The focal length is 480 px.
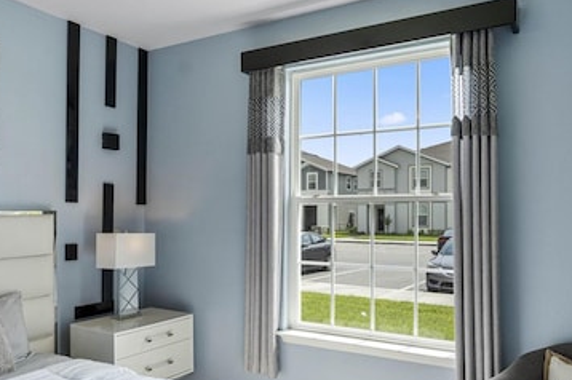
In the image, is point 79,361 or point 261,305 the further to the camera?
point 261,305

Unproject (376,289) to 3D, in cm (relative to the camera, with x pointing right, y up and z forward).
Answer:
(58, -64, 302)

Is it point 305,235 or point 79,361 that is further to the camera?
point 305,235

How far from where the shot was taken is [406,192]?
2947 millimetres

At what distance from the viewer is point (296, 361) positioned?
3.13m

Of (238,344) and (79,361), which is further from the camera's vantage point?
(238,344)

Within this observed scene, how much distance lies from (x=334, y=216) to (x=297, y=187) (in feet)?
1.10

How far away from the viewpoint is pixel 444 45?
285cm

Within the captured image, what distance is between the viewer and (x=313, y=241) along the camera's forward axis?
329 centimetres

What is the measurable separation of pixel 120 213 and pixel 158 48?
1329mm

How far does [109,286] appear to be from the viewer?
3564mm

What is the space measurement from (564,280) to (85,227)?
304 cm

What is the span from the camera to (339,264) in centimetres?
317

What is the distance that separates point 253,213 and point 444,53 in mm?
1537

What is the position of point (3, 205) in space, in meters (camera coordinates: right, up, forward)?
(-1.71, -0.10, 2.97)

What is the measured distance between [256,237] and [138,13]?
64.9 inches

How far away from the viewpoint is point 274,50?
3.25 m

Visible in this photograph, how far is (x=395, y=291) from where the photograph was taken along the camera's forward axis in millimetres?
2954

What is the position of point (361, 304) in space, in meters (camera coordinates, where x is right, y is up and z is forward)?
(0.49, -0.75, 3.08)

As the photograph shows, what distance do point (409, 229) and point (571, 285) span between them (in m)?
0.91

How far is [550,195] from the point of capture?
2443 millimetres
